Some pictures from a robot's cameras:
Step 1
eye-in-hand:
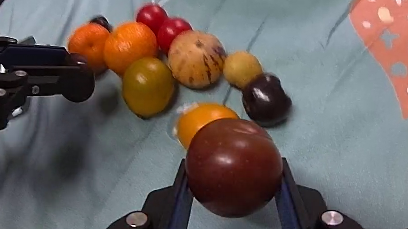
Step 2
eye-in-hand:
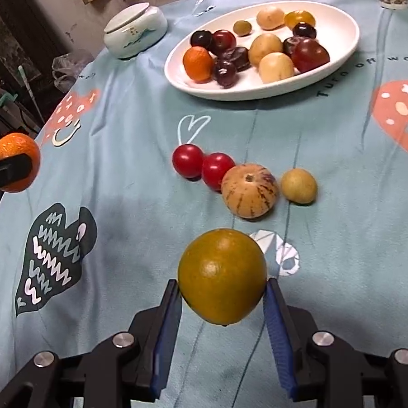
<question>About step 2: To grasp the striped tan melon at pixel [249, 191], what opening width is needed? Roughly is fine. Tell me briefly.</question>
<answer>It measures about 4 centimeters.</answer>
